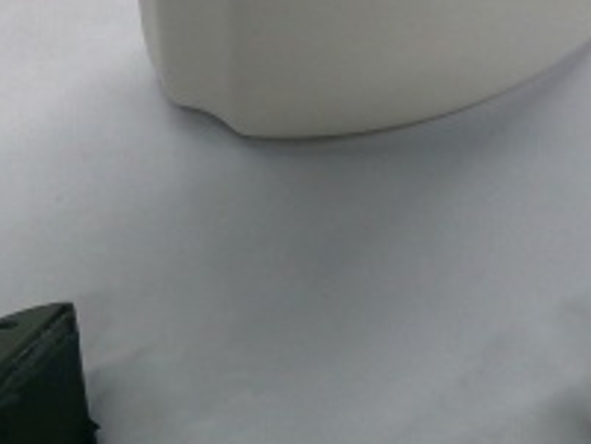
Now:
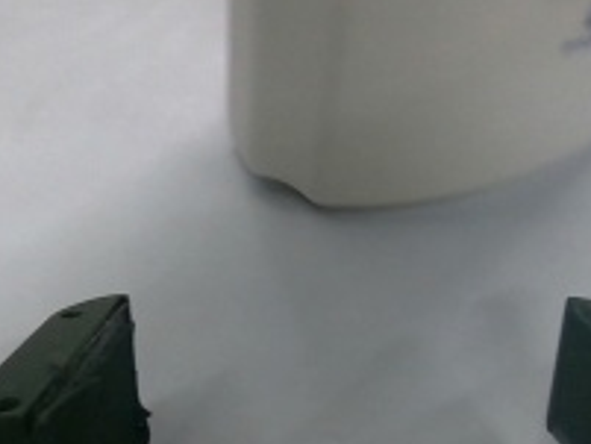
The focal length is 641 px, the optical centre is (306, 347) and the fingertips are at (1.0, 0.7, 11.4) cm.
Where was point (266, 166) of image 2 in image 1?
[185, 94]
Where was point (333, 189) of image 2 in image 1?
[260, 119]
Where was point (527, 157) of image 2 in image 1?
[481, 81]
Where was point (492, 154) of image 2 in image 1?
[439, 76]
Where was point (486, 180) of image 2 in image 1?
[436, 109]
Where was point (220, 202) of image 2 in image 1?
[139, 134]
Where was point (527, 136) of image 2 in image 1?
[478, 55]
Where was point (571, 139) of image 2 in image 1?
[530, 62]
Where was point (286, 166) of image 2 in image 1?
[206, 93]
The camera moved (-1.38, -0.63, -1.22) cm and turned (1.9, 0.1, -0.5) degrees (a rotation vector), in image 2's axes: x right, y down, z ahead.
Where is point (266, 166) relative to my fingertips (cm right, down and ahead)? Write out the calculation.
In image 1: (185, 94)
Lens distortion: small
Without the rotation = (185, 94) rotated by (-1.9, -0.1, 0.5) degrees = (187, 117)
Disparity in x = 187 − 266 = -79 px
Pixels from centre = 187 − 306 = -119 px
Depth = (focal length × move right − pixels from centre × move ahead) ÷ disparity = (641 × (-1.38) − (-119) × (-1.22)) ÷ (-79) = (-884.58 − 145.18) ÷ (-79) = -1029.76 ÷ (-79) = 13.0 cm
Right of the camera = (x − centre x) × depth ÷ focal length = (266 − 306) × 13.0 ÷ 641 = -0.8 cm
Down from the camera = (y − centre y) × depth ÷ focal length = (166 − 347) × 13.0 ÷ 641 = -3.7 cm
Offset = (right, down, depth) − fingertips = (-0.8, -3.7, 13.0) − (1.0, 0.7, 11.4) = (-1.8, -4.4, 1.6) cm
Would closing now pinch that exact spot? no
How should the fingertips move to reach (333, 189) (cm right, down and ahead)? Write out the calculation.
In image 1: (260, 119)
Lens distortion: small
Without the rotation = (260, 119) rotated by (-1.9, -0.1, 0.5) degrees = (261, 142)
Disparity in x = 261 − 333 = -72 px
Pixels from centre = 261 − 306 = -45 px
Depth = (focal length × move right − pixels from centre × move ahead) ÷ disparity = (641 × (-1.38) − (-45) × (-1.22)) ÷ (-72) = (-884.58 − 54.9) ÷ (-72) = -939.48 ÷ (-72) = 13.0 cm
Right of the camera = (x − centre x) × depth ÷ focal length = (333 − 306) × 13.0 ÷ 641 = 0.5 cm
Down from the camera = (y − centre y) × depth ÷ focal length = (189 − 347) × 13.0 ÷ 641 = -3.2 cm
Offset = (right, down, depth) − fingertips = (0.5, -3.2, 13.0) − (1.0, 0.7, 11.4) = (-0.5, -3.9, 1.6) cm
Would closing now pinch that exact spot? no
